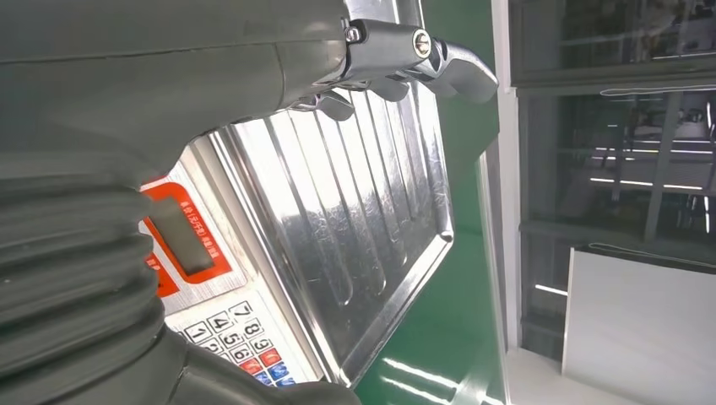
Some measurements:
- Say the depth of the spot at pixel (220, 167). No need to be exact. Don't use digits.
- nineteen centimetres
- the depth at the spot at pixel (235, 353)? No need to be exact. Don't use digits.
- twenty-four centimetres
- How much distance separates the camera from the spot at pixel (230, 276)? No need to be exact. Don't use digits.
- twenty-one centimetres
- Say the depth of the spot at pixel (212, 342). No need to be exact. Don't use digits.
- twenty-three centimetres
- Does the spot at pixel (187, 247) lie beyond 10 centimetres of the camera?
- yes
